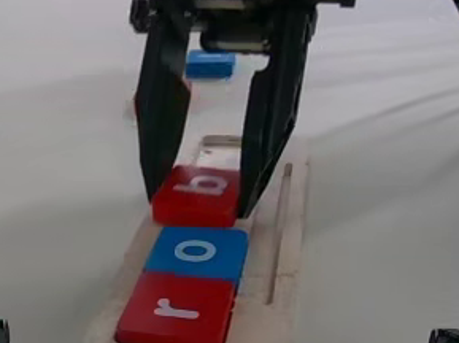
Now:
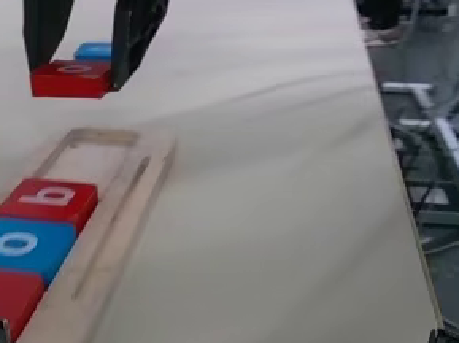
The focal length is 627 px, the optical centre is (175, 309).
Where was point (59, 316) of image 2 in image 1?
[256, 323]
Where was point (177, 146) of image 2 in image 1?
[314, 150]
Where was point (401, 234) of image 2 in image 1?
out of view
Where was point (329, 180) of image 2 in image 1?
out of view
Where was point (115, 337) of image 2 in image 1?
out of view
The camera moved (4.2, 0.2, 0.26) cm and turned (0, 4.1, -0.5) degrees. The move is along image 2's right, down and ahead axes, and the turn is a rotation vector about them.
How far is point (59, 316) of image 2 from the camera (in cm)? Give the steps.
Same point in image 1: (256, 323)
Lens distortion: small
With the camera's turn undone = (256, 323) rotated by (0, -4.1, 0.5) degrees = (211, 323)
Parallax in x = 211 - 59 = 152 px
Pixels from centre = 211 - 175 = 36 px
Depth = (focal length * move right - pixels from centre * move ahead) / parallax = (627 * 4.2 - 36 * 0.26) / 152 = (2633.4 - 9.36) / 152 = 2624.04 / 152 = 17.3 cm
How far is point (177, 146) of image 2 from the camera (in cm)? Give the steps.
Same point in image 1: (314, 150)
Lens distortion: small
With the camera's turn undone = (314, 150) rotated by (0, -4.1, 0.5) degrees = (269, 153)
Parallax in x = 269 - 177 = 92 px
Pixels from centre = 269 - 175 = 94 px
Depth = (focal length * move right - pixels from centre * move ahead) / parallax = (627 * 4.2 - 94 * 0.26) / 92 = (2633.4 - 24.44) / 92 = 2608.96 / 92 = 28.4 cm
